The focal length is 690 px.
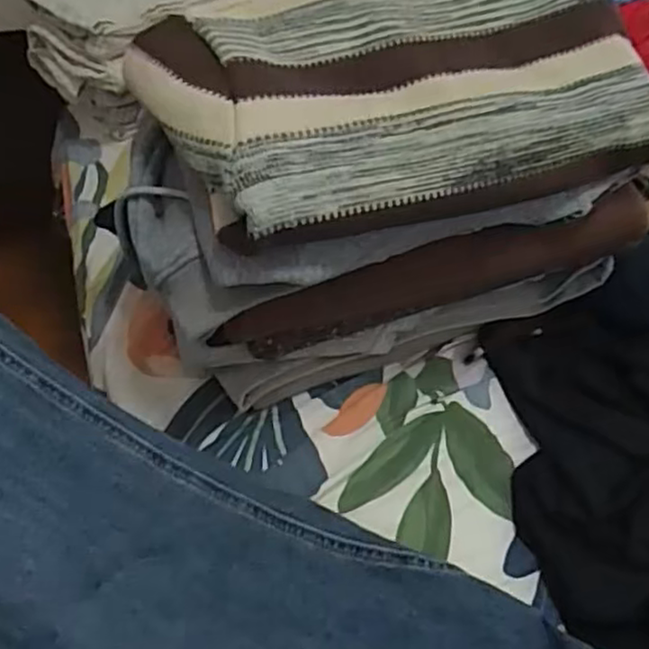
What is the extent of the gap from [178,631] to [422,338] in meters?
0.36

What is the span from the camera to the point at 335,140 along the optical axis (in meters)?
0.47

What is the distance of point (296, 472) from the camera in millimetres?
614

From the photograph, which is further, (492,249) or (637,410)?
(637,410)

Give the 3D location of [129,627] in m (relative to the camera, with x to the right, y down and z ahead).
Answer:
(-0.109, 0.170, 0.403)

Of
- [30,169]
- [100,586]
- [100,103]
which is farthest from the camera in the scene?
[30,169]

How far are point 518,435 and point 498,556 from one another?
12.6cm

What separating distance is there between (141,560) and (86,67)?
65.2 centimetres

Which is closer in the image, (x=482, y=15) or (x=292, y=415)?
(x=482, y=15)

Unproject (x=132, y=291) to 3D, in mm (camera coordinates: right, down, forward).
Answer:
(-205, -36, 750)

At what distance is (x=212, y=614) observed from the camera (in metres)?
0.45

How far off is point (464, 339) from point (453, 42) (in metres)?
0.30

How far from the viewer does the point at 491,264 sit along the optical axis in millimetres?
573

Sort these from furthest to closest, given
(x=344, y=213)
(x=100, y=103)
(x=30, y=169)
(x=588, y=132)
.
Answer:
(x=30, y=169) > (x=100, y=103) > (x=588, y=132) > (x=344, y=213)

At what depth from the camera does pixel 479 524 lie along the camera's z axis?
1.942 ft

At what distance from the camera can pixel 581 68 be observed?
1.753ft

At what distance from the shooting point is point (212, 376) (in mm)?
666

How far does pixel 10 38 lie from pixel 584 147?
781 millimetres

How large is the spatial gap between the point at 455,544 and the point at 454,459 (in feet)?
0.28

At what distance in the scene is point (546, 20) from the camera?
56.4cm

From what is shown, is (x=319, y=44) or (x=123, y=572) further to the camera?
(x=319, y=44)

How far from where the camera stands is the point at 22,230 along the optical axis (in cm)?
115.9

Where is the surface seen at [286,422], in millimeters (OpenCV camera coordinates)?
(-34, 89, 639)
